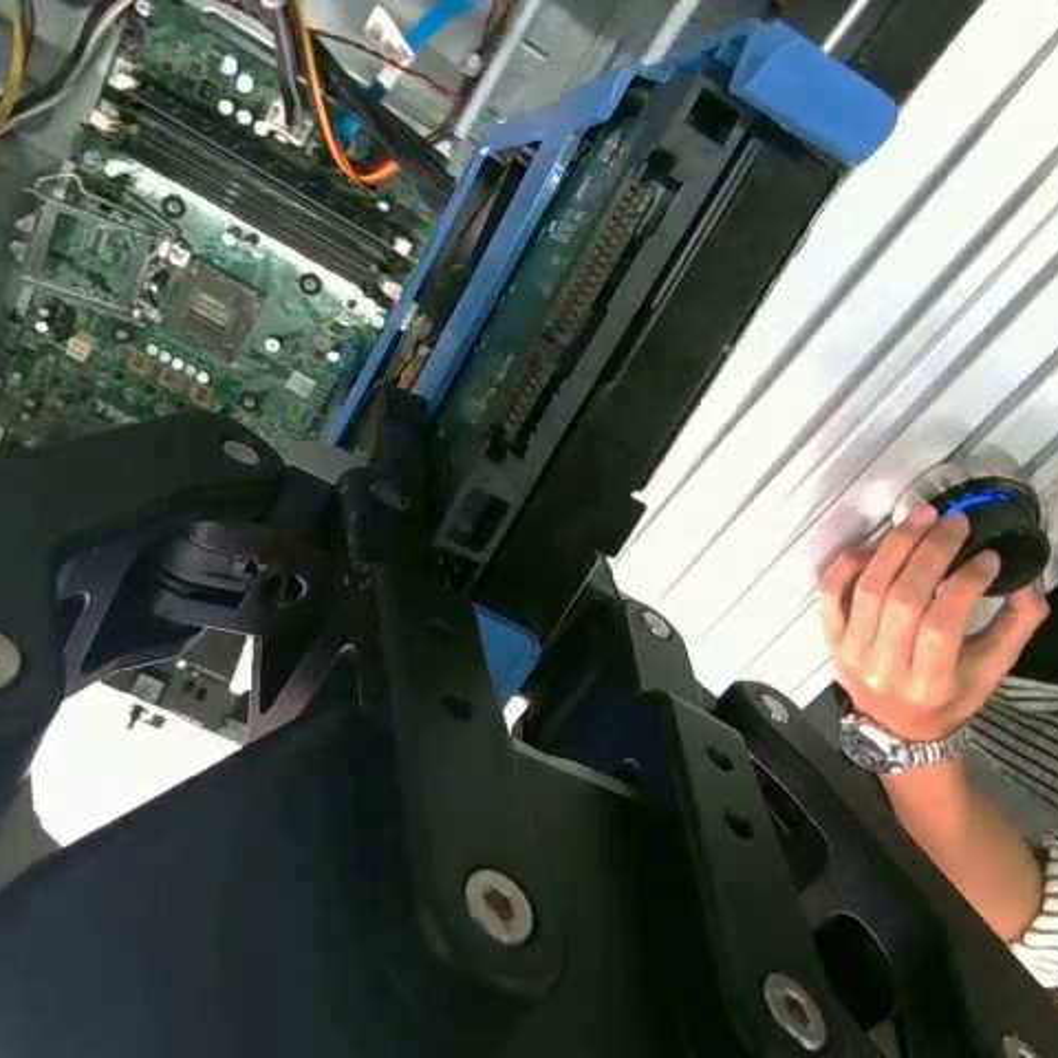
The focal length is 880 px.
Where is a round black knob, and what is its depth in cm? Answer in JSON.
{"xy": [995, 530], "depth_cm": 45.2}
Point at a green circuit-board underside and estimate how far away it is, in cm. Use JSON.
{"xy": [585, 307], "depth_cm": 11.4}
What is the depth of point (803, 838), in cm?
10.7
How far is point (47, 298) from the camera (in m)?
0.450
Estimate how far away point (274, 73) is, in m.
0.388
